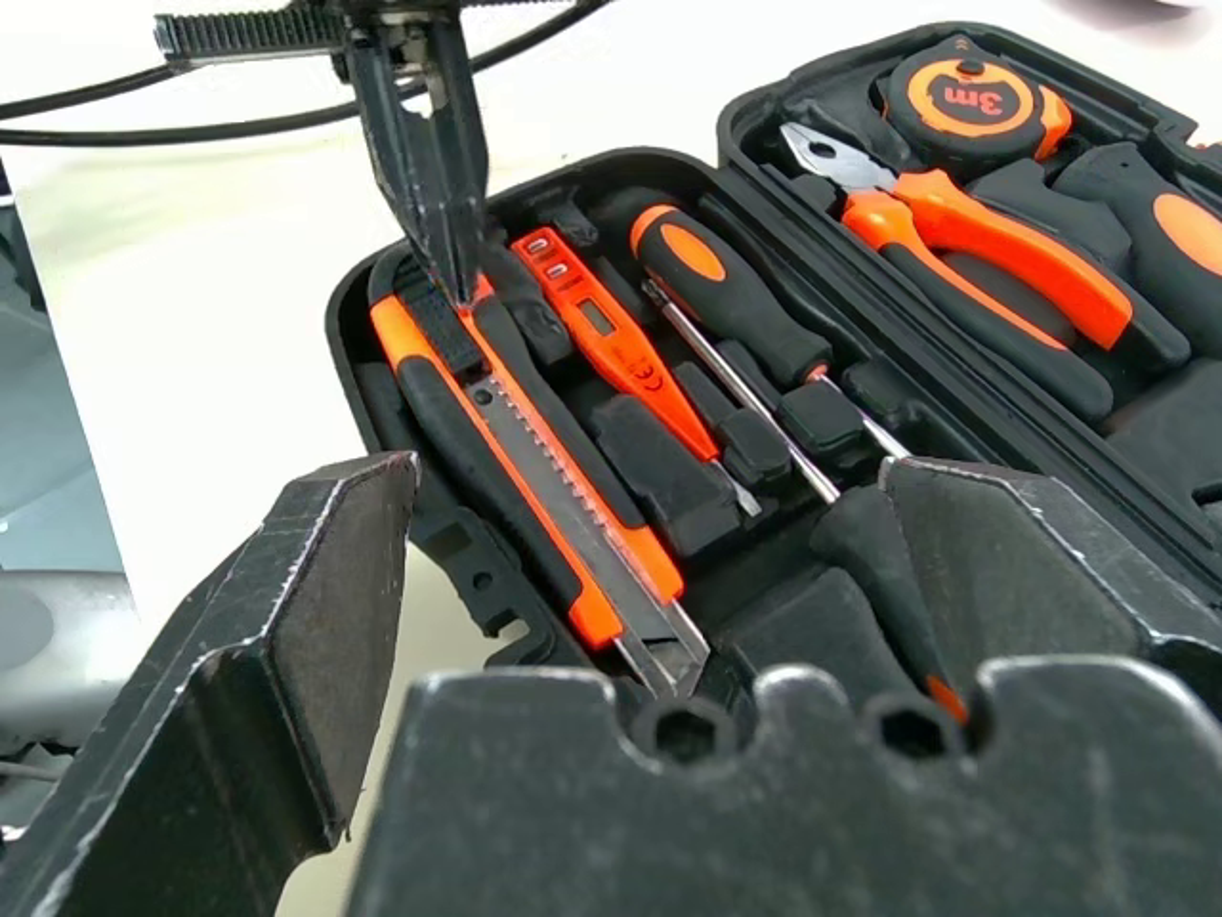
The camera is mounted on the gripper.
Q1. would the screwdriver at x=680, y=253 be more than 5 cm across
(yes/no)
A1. No

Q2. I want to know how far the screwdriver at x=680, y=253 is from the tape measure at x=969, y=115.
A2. ~12.6 cm

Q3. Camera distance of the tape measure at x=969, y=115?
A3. ~27.0 cm

